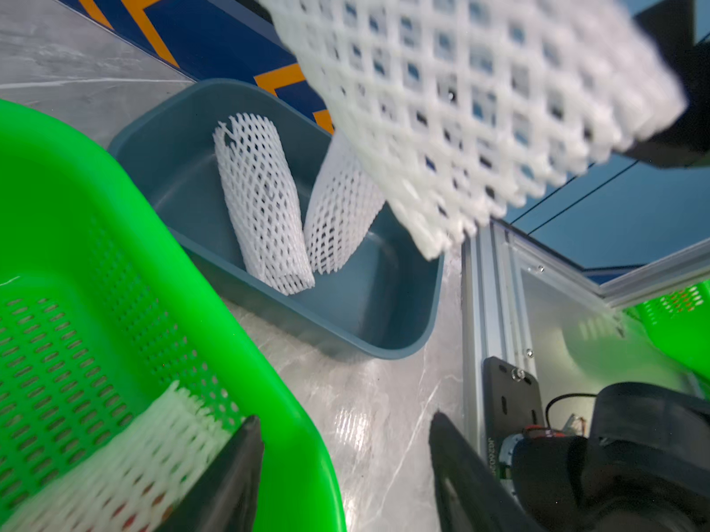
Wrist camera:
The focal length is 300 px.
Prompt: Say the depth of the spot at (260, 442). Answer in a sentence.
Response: The z-distance from the camera to the spot at (260, 442) is 3.5 in.

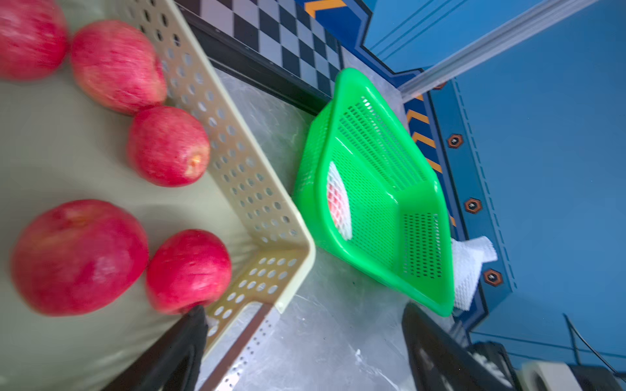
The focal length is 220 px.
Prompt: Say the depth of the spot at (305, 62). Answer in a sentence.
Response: The z-distance from the camera to the spot at (305, 62) is 13.4 in.

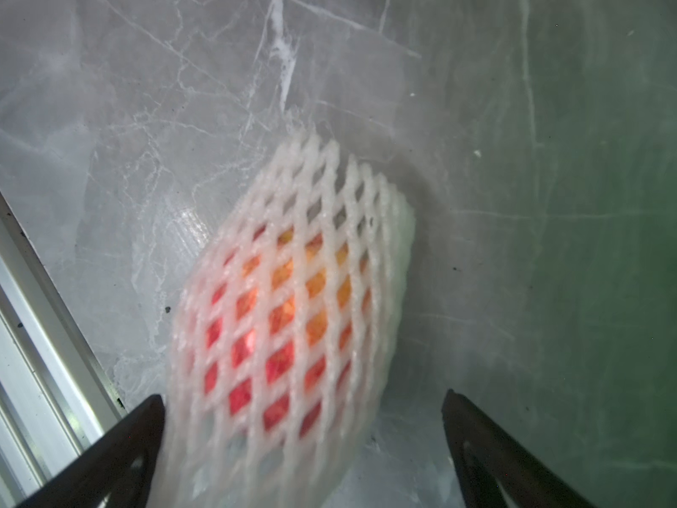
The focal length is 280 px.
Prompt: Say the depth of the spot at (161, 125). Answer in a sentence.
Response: The z-distance from the camera to the spot at (161, 125) is 5.1 in.

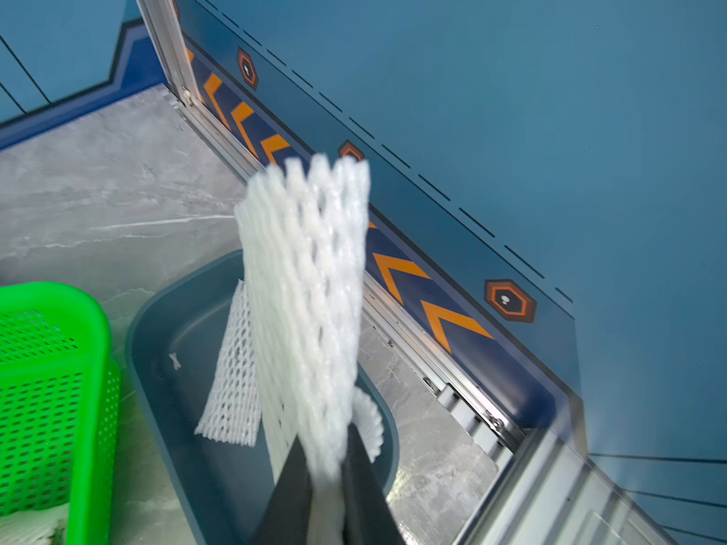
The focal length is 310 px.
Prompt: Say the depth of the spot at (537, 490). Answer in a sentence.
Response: The z-distance from the camera to the spot at (537, 490) is 12.7 in.

